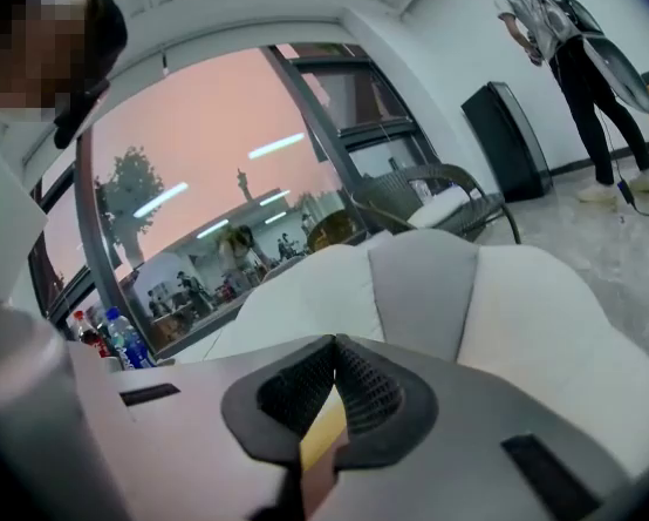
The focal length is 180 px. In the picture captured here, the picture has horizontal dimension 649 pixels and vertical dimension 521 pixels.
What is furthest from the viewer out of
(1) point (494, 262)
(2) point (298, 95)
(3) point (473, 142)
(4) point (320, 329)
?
(3) point (473, 142)

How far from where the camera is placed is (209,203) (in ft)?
3.33

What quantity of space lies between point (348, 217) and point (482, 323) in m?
1.12

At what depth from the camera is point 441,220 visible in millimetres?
590

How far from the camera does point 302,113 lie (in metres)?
1.05

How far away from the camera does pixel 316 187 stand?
3.943ft

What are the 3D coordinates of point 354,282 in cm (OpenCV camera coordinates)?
(7.5, 5.5, 44.3)

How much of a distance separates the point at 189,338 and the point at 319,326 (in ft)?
2.93

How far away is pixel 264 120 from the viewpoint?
105.1cm

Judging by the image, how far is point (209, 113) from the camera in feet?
3.04

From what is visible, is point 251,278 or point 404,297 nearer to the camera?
point 404,297

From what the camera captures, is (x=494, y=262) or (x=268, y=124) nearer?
(x=494, y=262)

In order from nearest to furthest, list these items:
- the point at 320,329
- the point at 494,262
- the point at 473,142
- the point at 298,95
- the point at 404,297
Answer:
the point at 494,262, the point at 404,297, the point at 320,329, the point at 298,95, the point at 473,142

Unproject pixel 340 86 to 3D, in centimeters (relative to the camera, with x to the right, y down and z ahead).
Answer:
(11.6, -147.9, 112.7)

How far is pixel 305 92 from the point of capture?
99.1 centimetres

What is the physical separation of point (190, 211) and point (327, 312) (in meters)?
1.12

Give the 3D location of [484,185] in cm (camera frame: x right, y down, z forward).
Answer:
(146.7, -67.0, 120.3)

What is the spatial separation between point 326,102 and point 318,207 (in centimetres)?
86.1

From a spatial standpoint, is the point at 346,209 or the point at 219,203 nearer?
the point at 219,203

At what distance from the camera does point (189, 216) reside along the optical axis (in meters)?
0.98

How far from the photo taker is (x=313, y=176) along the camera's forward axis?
1188 millimetres

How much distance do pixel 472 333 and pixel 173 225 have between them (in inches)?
57.67

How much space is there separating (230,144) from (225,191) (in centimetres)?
34.2
